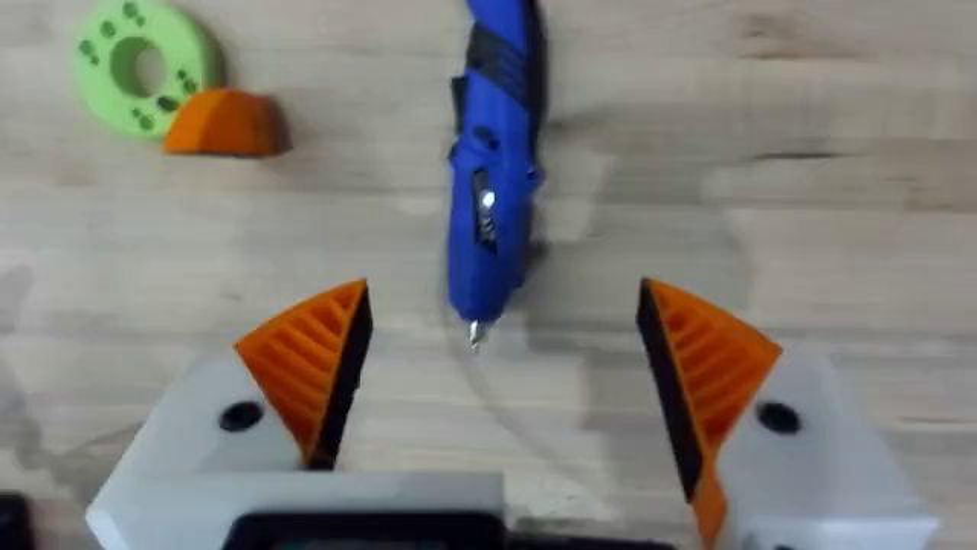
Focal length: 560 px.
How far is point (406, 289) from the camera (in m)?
0.383
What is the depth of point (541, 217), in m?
0.368
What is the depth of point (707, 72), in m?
0.346
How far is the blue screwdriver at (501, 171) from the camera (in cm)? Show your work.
Physical span ≈ 5.3 cm
Edge pixels: (450, 170), (538, 173)
Span in pixels = √((538 - 450)² + (173 - 170)²) = 88 px
Distance from the camera = focal length × physical span / span in pixels = 560 × 5.3 / 88 = 33.7 cm
